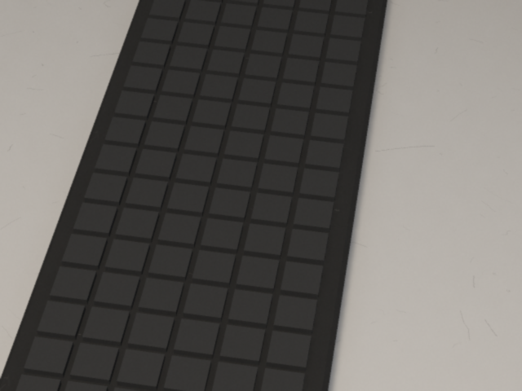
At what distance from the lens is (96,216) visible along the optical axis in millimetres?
568

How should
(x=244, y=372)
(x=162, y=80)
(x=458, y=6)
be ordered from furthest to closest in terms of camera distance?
(x=458, y=6), (x=162, y=80), (x=244, y=372)

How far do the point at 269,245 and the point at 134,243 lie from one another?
0.192 feet

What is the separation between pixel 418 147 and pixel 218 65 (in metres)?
0.107

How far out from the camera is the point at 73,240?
0.558 metres

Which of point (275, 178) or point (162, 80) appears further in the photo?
point (162, 80)

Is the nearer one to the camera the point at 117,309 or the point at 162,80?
the point at 117,309

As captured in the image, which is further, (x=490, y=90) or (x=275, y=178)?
(x=490, y=90)

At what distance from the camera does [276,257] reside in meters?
0.555

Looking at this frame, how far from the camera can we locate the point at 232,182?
1.915 feet

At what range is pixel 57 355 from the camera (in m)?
0.516

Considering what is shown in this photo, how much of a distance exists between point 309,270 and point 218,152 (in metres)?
0.084

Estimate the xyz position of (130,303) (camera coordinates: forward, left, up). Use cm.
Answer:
(53.5, 5.5, -4.5)

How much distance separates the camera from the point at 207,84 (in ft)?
2.065

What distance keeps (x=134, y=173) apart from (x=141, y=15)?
0.116m

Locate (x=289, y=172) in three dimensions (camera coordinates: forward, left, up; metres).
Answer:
(0.588, -0.013, 0.011)

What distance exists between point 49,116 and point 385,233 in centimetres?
17.9

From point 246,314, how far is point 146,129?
12.3 cm

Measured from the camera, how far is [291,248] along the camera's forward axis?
0.556m

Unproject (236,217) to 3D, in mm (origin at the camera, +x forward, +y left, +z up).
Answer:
(569, 11, -10)

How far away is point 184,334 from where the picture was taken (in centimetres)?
52.4

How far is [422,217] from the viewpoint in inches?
23.32

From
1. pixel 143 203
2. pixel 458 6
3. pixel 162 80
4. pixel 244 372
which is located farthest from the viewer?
pixel 458 6
